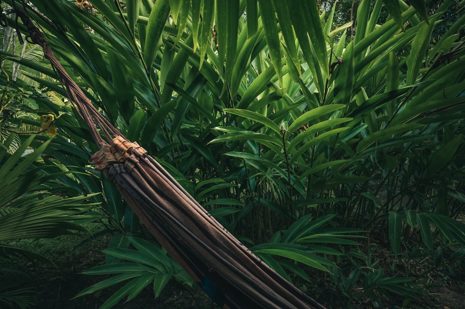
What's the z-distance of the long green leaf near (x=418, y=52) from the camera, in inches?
61 inches
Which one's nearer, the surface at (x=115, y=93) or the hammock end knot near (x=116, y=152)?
The hammock end knot near (x=116, y=152)
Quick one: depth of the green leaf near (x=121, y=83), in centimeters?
152 centimeters
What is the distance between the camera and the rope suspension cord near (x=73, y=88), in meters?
1.14 meters
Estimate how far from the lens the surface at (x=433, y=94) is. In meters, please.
1.57 meters
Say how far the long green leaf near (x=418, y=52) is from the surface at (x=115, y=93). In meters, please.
1.30 meters
